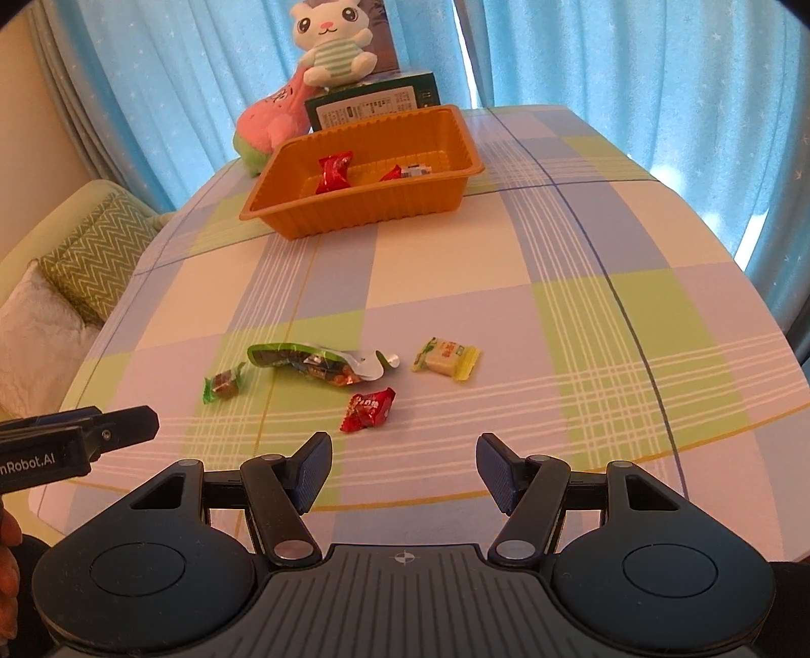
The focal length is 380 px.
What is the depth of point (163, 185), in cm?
116.6
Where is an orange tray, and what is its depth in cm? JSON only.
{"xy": [354, 212], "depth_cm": 39.9}
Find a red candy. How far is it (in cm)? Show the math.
Location: (367, 409)
Endpoints: (364, 394), (370, 427)
Apparent size = √((370 − 364)² + (427 − 394)²) = 34 px
Actual size ≈ 2.2 cm
Depth = focal length × actual size / apparent size = 380 × 2.2 / 34 = 24.6 cm
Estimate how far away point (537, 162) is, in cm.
45.4
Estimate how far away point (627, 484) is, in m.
0.07
